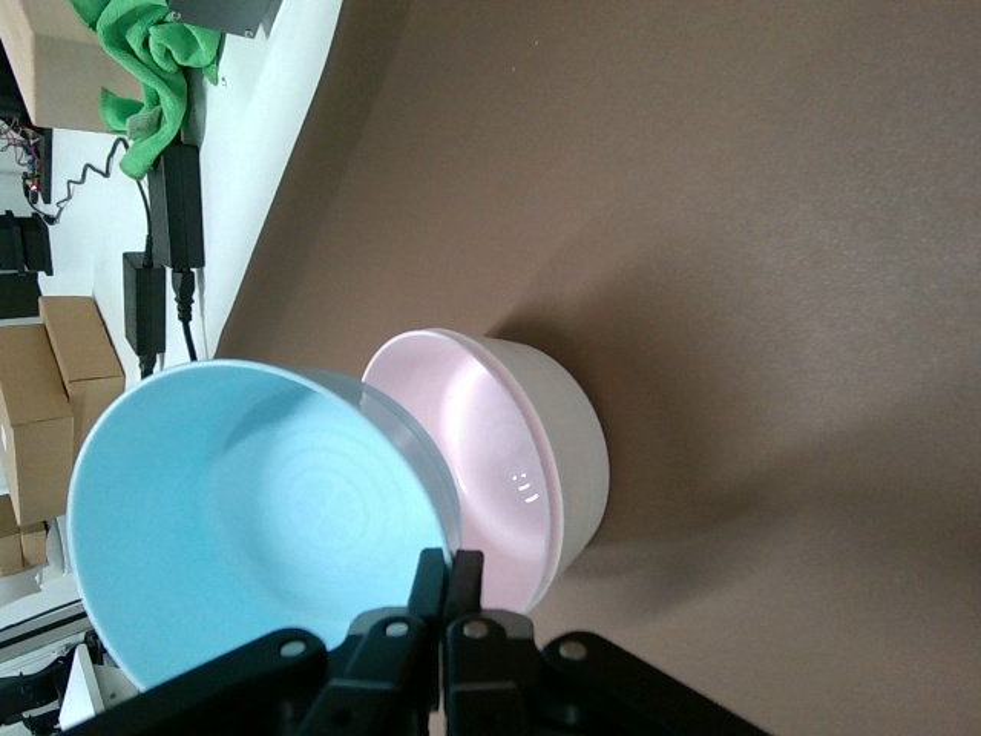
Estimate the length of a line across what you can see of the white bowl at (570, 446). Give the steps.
Actual span: about 9.9 cm
Edge pixels: (443, 330), (572, 562)
Apparent span = sqrt((572 - 443)^2 + (562 - 330)^2) = 265 px
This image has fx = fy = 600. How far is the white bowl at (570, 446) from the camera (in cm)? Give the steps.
Depth = focal length * actual span / apparent span = 600 * 9.9 / 265 = 22.4 cm
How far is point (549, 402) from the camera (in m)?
0.212
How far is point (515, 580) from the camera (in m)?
0.255
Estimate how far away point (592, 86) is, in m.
0.221
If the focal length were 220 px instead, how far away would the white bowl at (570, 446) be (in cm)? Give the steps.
Depth = focal length * actual span / apparent span = 220 * 9.9 / 265 = 8.2 cm
